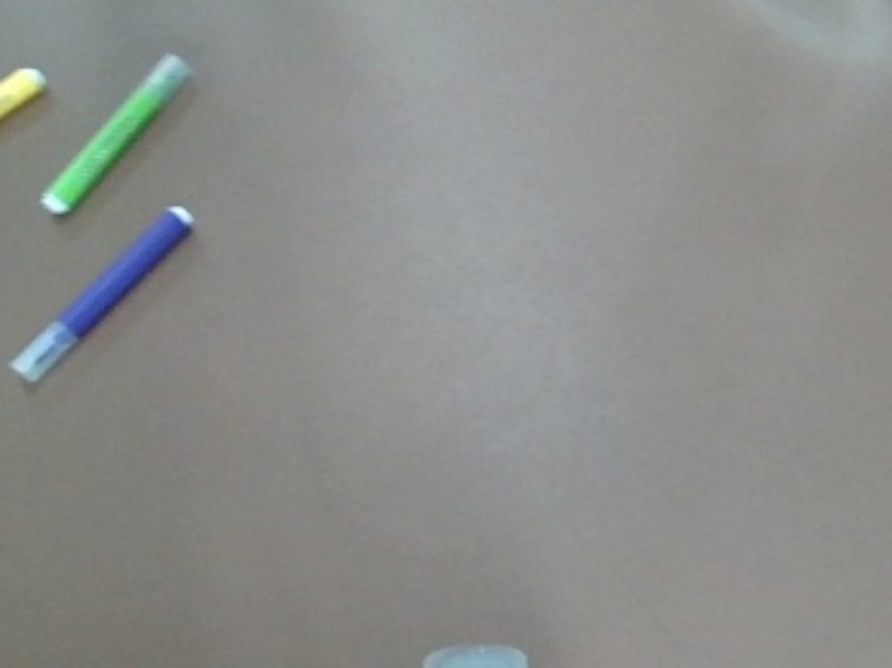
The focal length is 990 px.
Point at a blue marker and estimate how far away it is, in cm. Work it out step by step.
Position in the image: (172, 228)
Edge pixels: (22, 376), (186, 212)
Span in the image = sqrt((186 - 22)^2 + (376 - 212)^2) = 232 px
Physical span ≈ 13.1 cm
Distance = focal length * physical span / span in the image = 990 * 13.1 / 232 = 55.9 cm
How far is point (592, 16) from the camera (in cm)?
61.8
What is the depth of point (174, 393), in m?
0.533
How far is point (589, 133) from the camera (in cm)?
57.5
